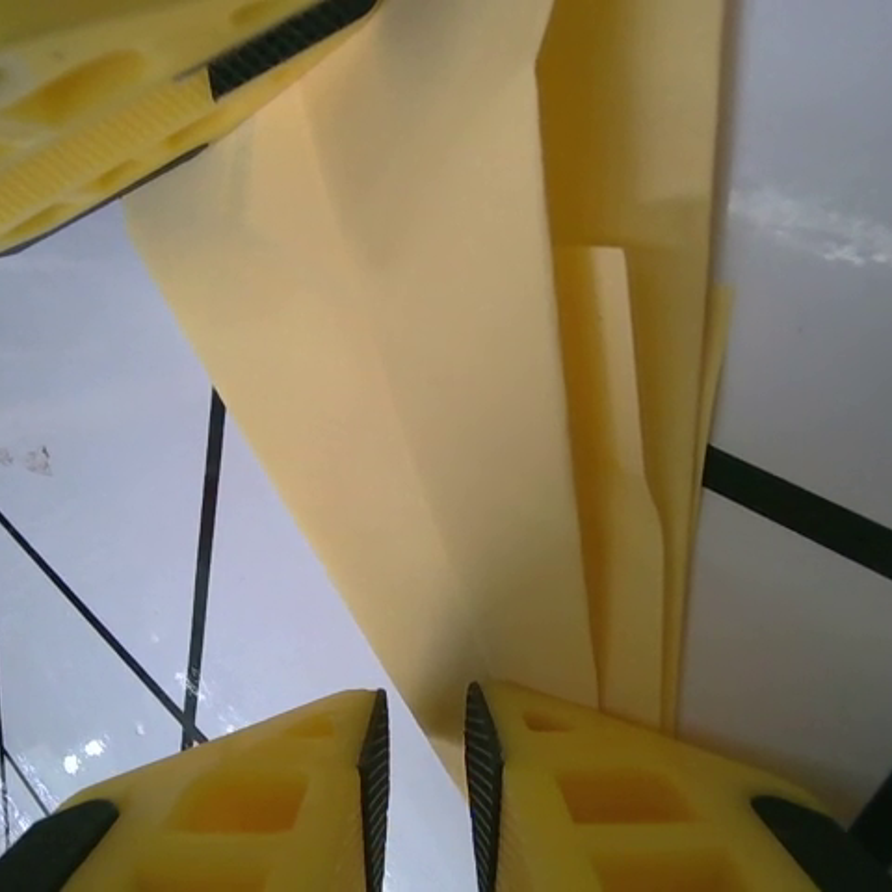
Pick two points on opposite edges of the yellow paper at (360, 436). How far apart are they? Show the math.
Actual size ≈ 7.8 cm
Endpoints: (334, 56), (375, 650)
Size in the image = √((375 - 334)² + (650 - 56)²) = 595 px
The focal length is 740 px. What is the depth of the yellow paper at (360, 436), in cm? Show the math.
Distance = focal length · actual size / size in the image = 740 · 7.8 / 595 = 9.7 cm
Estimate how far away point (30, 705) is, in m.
0.217
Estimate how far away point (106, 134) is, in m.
0.072
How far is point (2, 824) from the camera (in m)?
0.272
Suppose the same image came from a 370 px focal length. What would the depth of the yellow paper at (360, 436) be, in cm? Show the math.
Distance = focal length · actual size / size in the image = 370 · 7.8 / 595 = 4.9 cm
